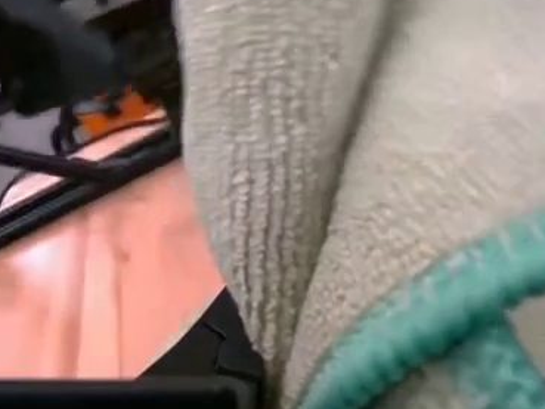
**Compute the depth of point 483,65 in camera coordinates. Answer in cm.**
8

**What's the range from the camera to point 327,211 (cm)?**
7

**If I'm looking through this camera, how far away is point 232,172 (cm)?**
8

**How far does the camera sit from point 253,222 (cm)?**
8

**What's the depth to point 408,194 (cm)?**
7

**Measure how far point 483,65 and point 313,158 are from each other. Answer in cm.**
3

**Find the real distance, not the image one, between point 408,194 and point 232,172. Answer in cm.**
3

